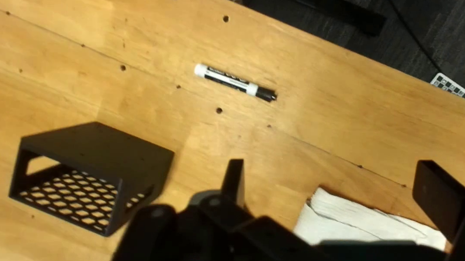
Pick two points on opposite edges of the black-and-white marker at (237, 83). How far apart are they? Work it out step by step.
Actual span ≈ 12.1 cm
Edge pixels: (195, 68), (276, 97)
Span in pixels = √((276 - 195)² + (97 - 68)²) = 86 px
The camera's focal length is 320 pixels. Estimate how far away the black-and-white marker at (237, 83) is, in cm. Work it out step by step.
Depth = focal length · actual span / span in pixels = 320 · 12.1 / 86 = 45.0 cm
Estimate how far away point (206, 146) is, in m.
0.480
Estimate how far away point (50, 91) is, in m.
0.495
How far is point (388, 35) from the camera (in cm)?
126.3
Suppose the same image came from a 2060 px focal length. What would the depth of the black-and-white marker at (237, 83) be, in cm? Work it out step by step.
Depth = focal length · actual span / span in pixels = 2060 · 12.1 / 86 = 289.8 cm
